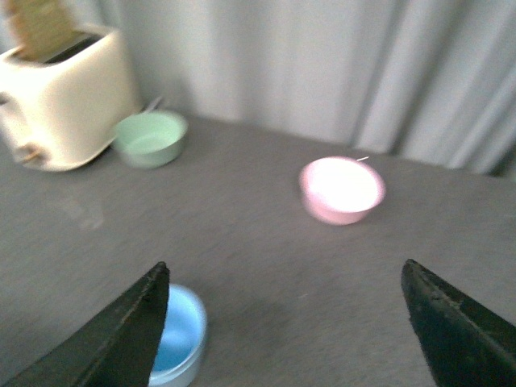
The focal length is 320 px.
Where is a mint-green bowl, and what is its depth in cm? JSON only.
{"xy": [151, 139], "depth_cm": 59.3}
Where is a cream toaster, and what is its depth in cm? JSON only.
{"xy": [63, 104], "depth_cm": 46.5}
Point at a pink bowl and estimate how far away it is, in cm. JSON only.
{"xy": [341, 187], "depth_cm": 53.3}
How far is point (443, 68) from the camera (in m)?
0.49
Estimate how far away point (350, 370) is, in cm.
34.1
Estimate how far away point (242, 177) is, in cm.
54.5
